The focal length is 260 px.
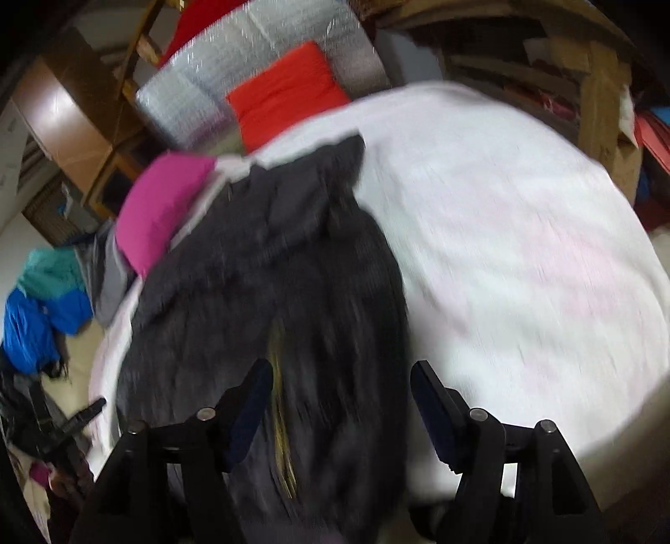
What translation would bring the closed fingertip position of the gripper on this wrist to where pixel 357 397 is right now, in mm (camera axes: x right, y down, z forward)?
(10, 27, 21)

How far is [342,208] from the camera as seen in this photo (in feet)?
0.81

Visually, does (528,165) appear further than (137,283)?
No

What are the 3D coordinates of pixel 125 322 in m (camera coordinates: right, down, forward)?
(-0.584, 0.074, 0.523)

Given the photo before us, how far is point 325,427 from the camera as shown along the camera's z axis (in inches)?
5.93

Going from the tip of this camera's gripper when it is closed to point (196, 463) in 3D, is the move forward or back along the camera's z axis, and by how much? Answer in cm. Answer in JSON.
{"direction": "back", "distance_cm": 8.0}

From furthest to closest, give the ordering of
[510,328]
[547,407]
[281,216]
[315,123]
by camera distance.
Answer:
[315,123] → [281,216] → [510,328] → [547,407]

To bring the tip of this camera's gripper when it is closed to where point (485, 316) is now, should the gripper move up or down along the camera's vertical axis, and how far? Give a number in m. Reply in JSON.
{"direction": "up", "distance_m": 0.022}

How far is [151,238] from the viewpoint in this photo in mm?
538

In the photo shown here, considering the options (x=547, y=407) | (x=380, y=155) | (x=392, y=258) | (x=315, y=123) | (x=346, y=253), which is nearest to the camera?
(x=547, y=407)

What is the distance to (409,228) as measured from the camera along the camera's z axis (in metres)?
0.23

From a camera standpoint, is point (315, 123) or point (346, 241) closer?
point (346, 241)

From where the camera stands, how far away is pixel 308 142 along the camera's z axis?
496 millimetres

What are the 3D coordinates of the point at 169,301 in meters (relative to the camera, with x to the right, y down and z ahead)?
(-0.247, 0.009, 0.315)

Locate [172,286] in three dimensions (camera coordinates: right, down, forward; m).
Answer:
(-0.233, -0.011, 0.306)

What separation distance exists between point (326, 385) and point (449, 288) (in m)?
0.11

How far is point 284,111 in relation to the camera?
2.213ft

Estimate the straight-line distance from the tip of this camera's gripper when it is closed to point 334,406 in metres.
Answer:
0.04

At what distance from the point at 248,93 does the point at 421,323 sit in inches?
40.09

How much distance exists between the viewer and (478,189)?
0.710 ft

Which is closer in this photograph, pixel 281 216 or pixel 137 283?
pixel 281 216

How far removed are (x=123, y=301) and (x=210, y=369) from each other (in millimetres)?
729

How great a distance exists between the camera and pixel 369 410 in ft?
0.47

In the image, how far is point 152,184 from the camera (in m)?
0.56

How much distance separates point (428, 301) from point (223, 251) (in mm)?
236

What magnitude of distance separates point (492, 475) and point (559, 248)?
19.3 centimetres

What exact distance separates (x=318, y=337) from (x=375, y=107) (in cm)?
56.5
